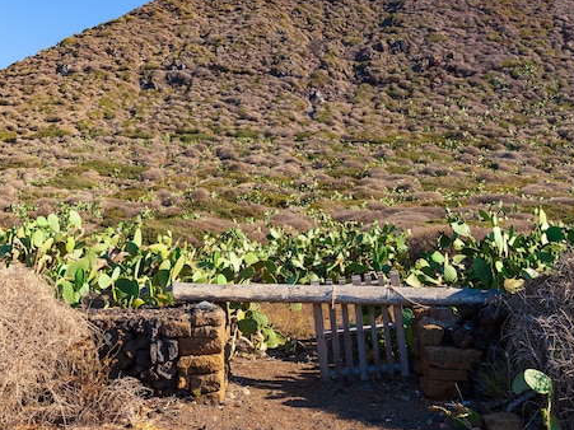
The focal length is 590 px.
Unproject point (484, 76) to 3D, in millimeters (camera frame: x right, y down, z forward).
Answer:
(15190, -10666, 46770)

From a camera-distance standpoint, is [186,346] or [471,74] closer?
[186,346]

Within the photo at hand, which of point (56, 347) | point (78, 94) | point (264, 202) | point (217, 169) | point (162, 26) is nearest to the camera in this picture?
point (56, 347)

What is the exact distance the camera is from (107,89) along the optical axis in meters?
44.5

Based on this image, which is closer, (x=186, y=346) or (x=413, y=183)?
(x=186, y=346)

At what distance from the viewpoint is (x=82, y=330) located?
15.8 feet

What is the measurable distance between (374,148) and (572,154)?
35.5 feet

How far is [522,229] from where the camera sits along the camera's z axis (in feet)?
51.5

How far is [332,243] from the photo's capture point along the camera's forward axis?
10117 mm

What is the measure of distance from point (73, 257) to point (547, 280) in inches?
197

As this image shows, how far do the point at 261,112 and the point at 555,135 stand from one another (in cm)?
1906

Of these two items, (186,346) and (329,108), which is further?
(329,108)

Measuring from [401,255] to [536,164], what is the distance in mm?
24500

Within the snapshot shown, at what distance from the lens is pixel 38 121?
1546 inches

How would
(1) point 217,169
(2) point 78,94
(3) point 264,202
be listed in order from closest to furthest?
(3) point 264,202, (1) point 217,169, (2) point 78,94

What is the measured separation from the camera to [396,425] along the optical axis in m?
4.74

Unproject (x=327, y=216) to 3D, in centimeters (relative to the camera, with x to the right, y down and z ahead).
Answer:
(137, 6, 2023)

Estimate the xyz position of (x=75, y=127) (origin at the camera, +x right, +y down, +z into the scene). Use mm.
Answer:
(-14017, -5789, 38566)

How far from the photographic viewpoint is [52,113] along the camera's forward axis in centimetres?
4053

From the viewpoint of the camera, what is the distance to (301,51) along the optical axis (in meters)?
50.5

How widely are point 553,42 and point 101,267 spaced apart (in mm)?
50835

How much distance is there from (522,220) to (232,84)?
3245 centimetres

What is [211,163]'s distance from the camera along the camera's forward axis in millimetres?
32725
